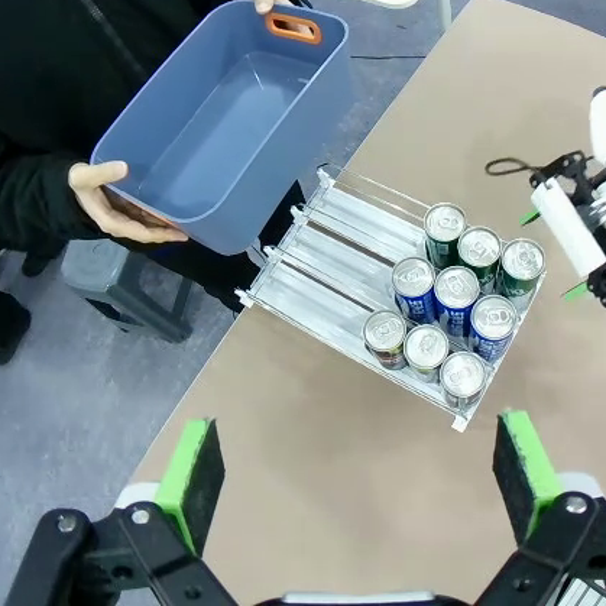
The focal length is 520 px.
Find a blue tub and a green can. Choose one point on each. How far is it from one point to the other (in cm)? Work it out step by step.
Blue tub: at (233, 117), depth ≈ 61.3 cm
Green can: at (478, 245), depth ≈ 60.0 cm
Gap in the image plane ≈ 33.4 cm
Depth gap = 61.3 - 60.0 = 1.3 cm
Straight-line distance = √(gap in the image plane² + depth gap²) = √(33.4² + 1.3²) = 33.4 cm
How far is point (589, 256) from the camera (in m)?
0.363
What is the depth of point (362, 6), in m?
2.268
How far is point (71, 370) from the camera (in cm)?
178.7
